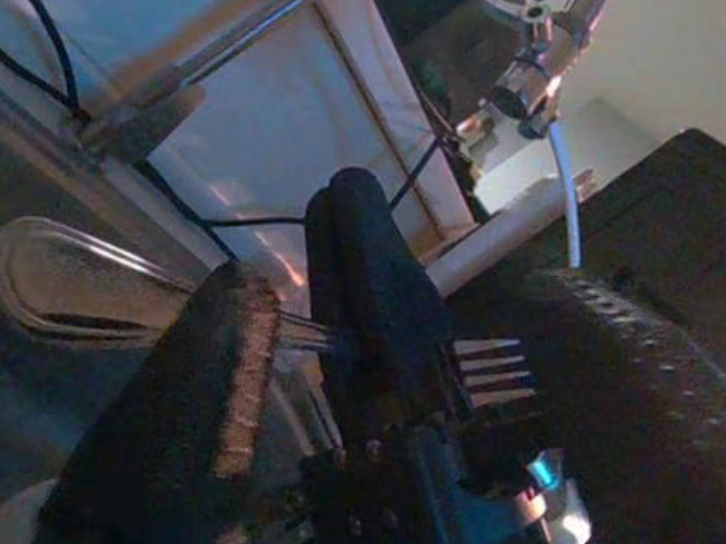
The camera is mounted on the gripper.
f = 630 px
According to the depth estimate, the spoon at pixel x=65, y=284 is 0.114 m from the camera.
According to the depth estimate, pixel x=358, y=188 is 0.188 m from the camera.
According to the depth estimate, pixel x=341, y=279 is 0.182 m from the camera.
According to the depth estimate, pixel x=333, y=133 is 0.566 m from the camera.
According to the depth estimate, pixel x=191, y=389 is 0.072 m from the camera.
